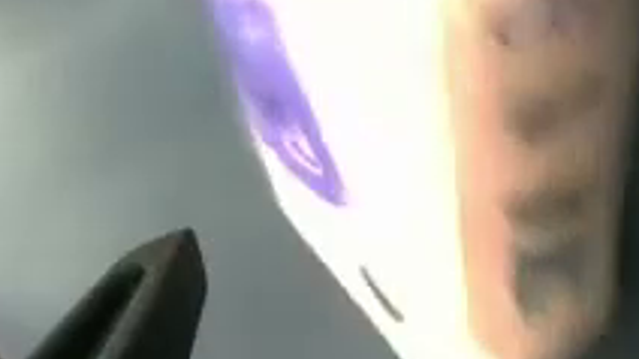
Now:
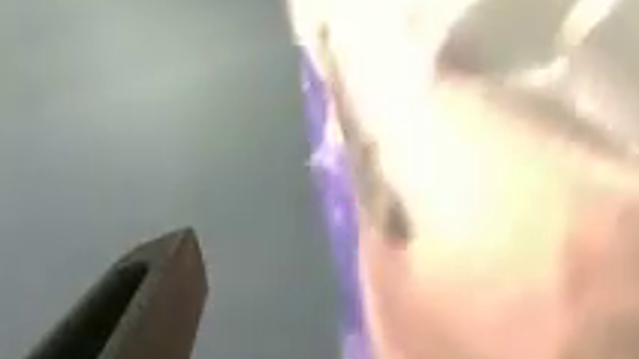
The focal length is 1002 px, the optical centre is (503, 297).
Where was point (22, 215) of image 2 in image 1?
out of view
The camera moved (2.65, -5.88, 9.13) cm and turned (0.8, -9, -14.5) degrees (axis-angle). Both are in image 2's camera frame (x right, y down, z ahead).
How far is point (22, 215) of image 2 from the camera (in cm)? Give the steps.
Match in image 1: out of view, so can't triangulate
Estimated depth ≈ 33.6 cm
